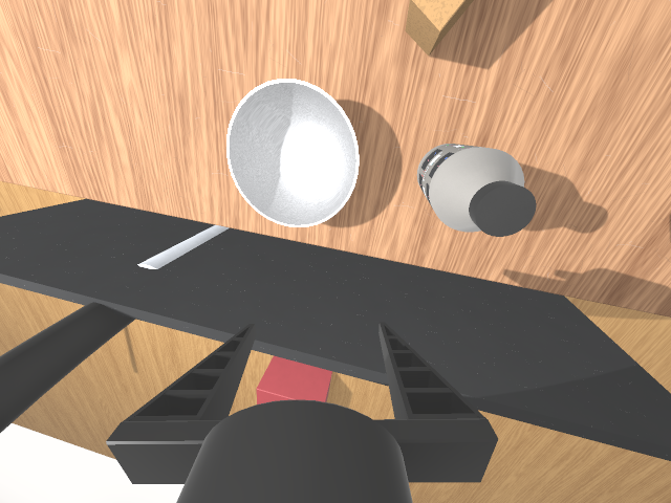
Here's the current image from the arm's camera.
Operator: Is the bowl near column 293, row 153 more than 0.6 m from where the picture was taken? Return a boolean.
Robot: False
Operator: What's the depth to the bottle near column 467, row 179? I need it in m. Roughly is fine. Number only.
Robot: 0.16
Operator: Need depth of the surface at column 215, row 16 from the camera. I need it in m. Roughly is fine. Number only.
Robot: 0.27
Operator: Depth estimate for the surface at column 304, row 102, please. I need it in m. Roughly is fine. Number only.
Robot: 0.27
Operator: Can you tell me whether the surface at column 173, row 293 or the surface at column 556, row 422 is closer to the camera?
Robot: surface at column 556, row 422
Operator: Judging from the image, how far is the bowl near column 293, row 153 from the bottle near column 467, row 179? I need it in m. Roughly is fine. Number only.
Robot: 0.22
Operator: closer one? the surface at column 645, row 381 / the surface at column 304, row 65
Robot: surface at column 304, row 65
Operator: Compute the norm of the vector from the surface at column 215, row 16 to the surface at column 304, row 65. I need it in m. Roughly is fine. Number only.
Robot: 0.11
